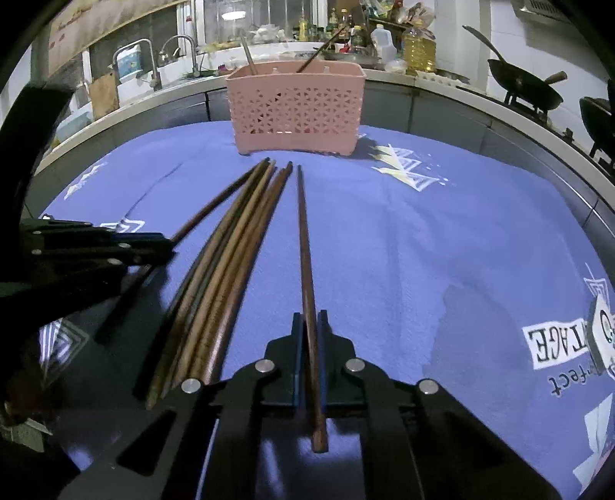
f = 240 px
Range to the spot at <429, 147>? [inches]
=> 12.8 in
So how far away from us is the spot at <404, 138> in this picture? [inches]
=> 13.6 in
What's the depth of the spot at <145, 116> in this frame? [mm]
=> 529 mm
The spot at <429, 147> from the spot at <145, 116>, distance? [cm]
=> 82.8 cm
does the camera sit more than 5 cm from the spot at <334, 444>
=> yes
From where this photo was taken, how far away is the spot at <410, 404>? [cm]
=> 6.2 cm
